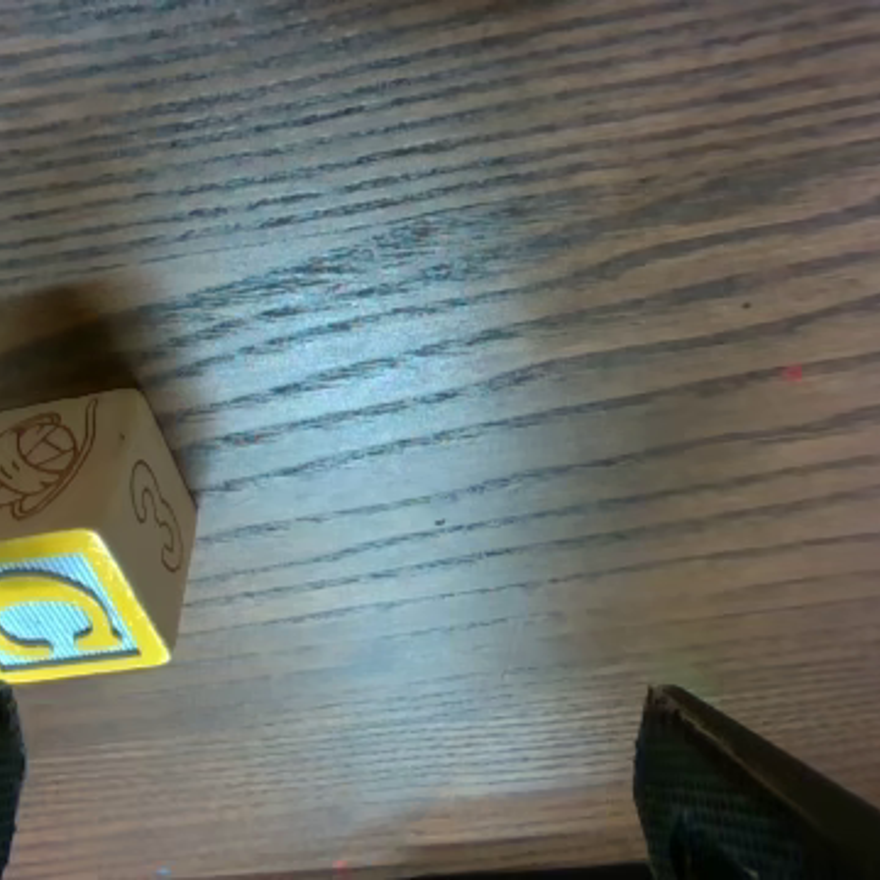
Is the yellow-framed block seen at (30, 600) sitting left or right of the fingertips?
left
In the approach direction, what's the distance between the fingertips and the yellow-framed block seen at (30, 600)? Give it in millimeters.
16 millimeters
